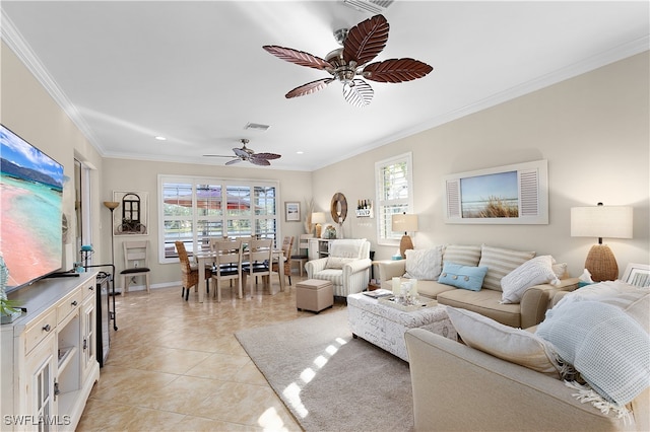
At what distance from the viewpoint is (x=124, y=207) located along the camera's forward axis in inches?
242

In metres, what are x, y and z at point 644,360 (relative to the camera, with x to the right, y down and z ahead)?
(1.08, 0.49, 1.05)

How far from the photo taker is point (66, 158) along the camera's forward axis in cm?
355

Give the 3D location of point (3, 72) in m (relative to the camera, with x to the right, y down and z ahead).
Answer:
(-2.20, -0.98, 2.13)

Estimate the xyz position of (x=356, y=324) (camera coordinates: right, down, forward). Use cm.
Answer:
(34, 114, 328)

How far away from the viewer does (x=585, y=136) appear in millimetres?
3008

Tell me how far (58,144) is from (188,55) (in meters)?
1.85

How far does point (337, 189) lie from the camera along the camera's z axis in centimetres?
707

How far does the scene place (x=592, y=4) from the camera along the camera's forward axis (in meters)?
2.15

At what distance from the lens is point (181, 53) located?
8.50 feet

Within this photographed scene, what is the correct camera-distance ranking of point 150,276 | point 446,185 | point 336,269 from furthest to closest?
point 150,276 → point 336,269 → point 446,185

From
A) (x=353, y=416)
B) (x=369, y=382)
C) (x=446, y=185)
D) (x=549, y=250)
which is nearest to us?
(x=353, y=416)

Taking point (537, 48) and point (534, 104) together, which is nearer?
point (537, 48)

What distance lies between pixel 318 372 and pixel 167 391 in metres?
1.21

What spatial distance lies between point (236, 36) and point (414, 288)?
2.66 m

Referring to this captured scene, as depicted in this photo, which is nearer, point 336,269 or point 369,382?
point 369,382

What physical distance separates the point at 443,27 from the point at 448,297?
2469 millimetres

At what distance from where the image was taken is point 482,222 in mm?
3934

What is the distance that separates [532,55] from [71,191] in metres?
5.09

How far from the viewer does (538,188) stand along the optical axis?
336cm

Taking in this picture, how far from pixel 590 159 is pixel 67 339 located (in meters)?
4.64

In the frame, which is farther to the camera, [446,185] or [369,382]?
[446,185]

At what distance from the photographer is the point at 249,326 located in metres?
3.92
